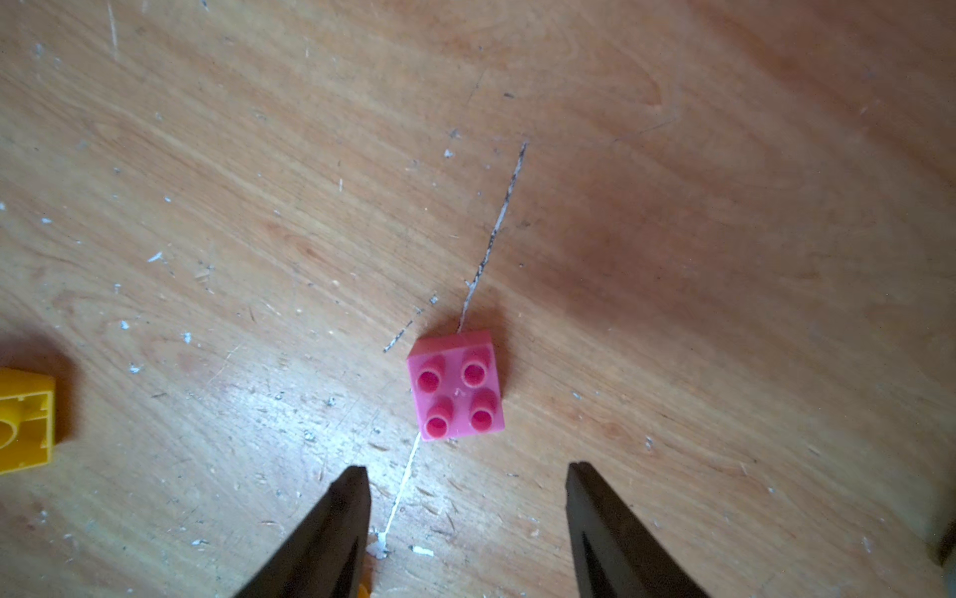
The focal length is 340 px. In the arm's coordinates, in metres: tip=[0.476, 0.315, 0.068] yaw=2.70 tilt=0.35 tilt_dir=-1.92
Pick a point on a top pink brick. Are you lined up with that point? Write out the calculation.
Top pink brick: at (453, 370)
Where the gripper would land: (472, 430)
Gap right in the image ≈ -0.008 m
Gap up in the image ≈ 0.021 m
Image right, in the arm's axes = (cos(yaw), sin(yaw)) = (cos(2.70), sin(2.70)) = (-0.904, 0.427)
Image up, in the arm's axes = (-sin(yaw), cos(yaw)) = (-0.427, -0.904)
Move = gap right × image right + gap up × image up = -0.008 × (-0.904, 0.427) + 0.021 × (-0.427, -0.904) = (-0.002, -0.022) m
Target = tip + move = (0.476, 0.315) + (-0.002, -0.022) = (0.474, 0.293) m
Distance to move = √((-0.002)² + (-0.022)²) = 0.022 m
Lined up (within 0.02 m)? 0.022 ≥ 0.02, so no
